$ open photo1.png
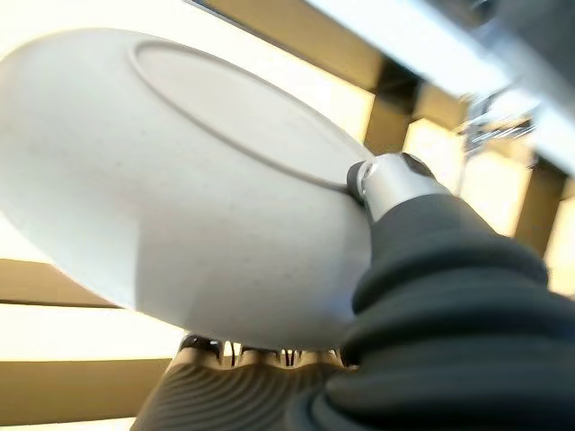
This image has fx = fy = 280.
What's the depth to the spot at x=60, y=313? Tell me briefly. 14.4 in or so.
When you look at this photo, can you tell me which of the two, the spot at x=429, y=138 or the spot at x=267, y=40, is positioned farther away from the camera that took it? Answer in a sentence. The spot at x=429, y=138 is the more distant one.
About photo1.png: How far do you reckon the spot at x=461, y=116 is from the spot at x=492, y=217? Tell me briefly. 10.9 in or so.
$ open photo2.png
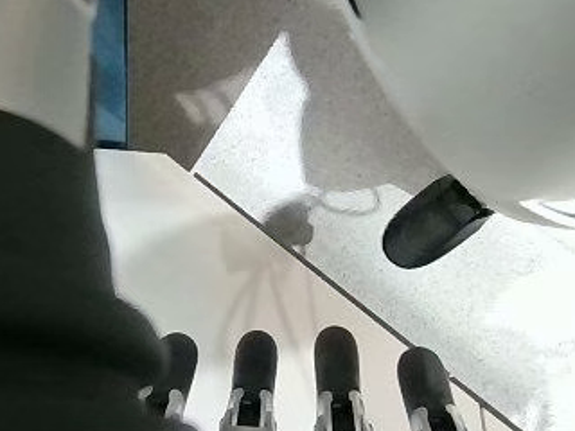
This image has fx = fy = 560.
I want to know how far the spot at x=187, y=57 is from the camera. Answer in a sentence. The spot at x=187, y=57 sits about 26.3 in away.
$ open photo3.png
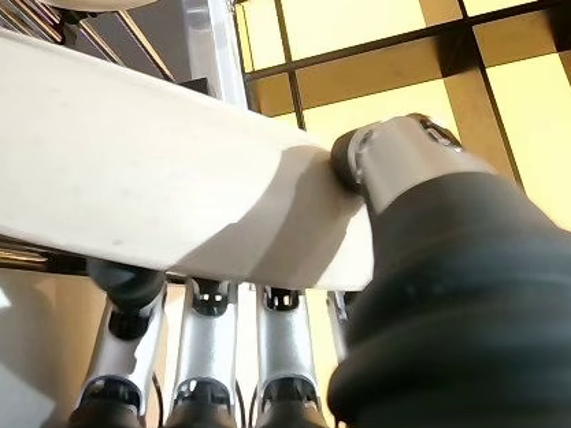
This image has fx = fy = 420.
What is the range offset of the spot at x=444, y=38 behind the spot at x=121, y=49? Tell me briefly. 7.8 in.
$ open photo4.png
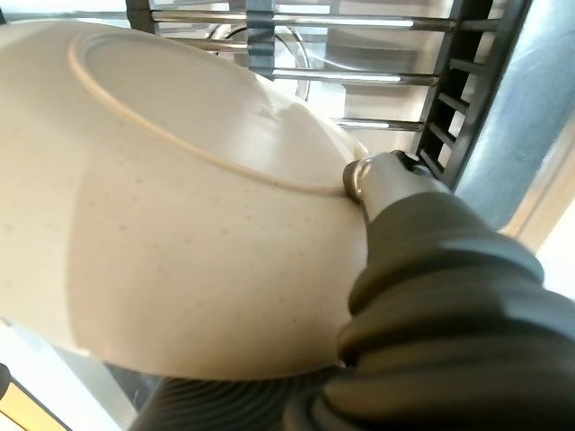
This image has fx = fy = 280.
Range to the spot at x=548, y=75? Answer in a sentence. The spot at x=548, y=75 sits about 5.1 in away.
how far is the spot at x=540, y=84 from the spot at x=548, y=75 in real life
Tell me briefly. Looks like 0.2 in.
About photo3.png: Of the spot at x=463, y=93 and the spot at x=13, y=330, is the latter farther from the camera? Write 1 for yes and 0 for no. 0
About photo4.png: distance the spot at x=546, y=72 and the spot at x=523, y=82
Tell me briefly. About 0.4 in, straight-line.
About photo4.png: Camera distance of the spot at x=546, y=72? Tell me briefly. Close to 5.1 in.
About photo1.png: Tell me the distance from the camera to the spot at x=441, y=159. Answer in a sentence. It's 21.6 in away.
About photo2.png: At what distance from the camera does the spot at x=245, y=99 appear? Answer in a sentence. The spot at x=245, y=99 sits about 25.8 in away.
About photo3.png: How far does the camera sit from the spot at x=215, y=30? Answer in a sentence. The camera is 18.8 in from the spot at x=215, y=30.
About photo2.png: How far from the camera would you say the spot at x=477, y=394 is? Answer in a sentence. It's about 24.3 in away.
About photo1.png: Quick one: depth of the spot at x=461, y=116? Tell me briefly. 21.5 in or so.
